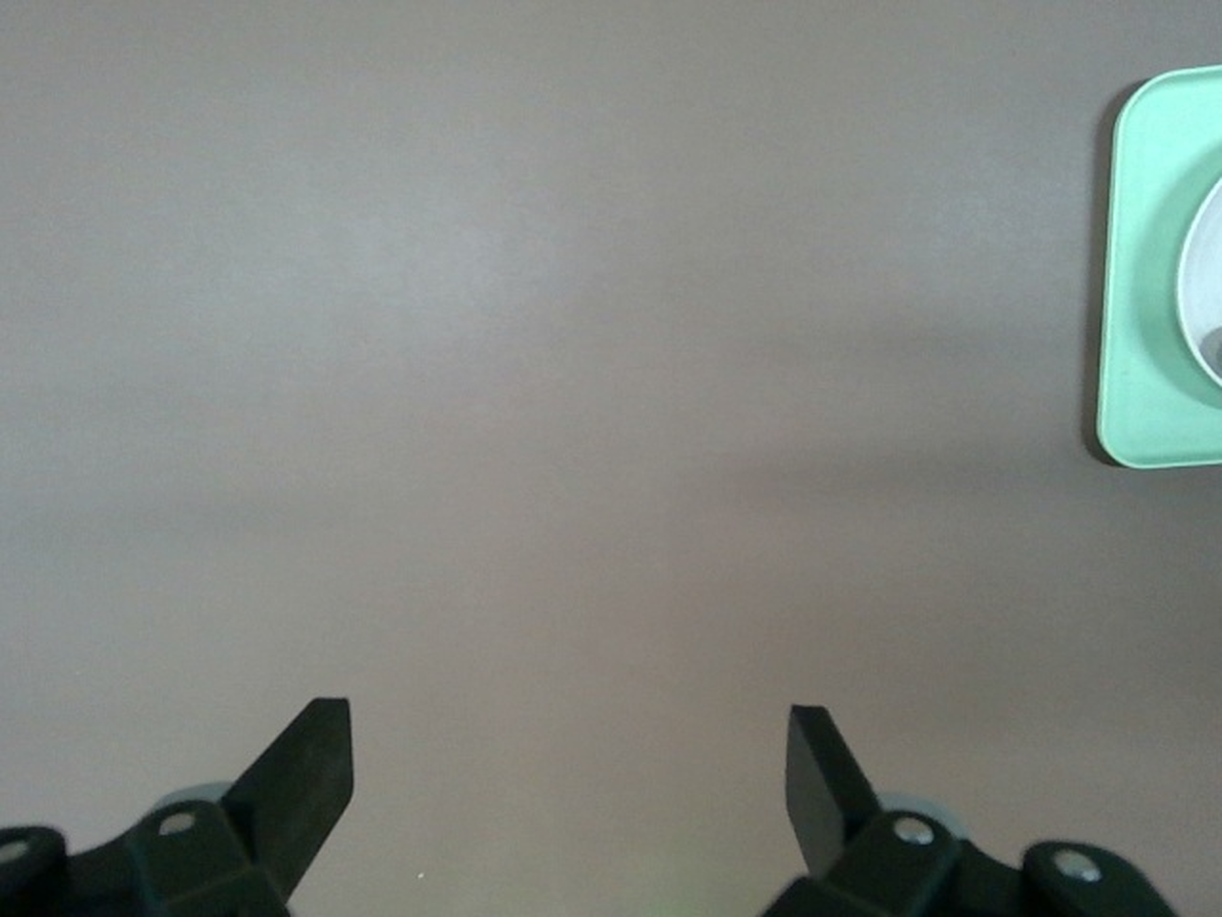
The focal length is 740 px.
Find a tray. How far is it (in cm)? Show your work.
Position in the image: (1159, 405)
Edge pixels: (1159, 77), (1159, 467)
Span in the image = 467 - 77 = 390 px
Actual span ≈ 26.6 cm
Depth = focal length * actual span / span in the image = 740 * 26.6 / 390 = 50.5 cm
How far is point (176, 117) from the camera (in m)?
0.535
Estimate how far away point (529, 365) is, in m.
0.559
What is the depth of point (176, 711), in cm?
64.9
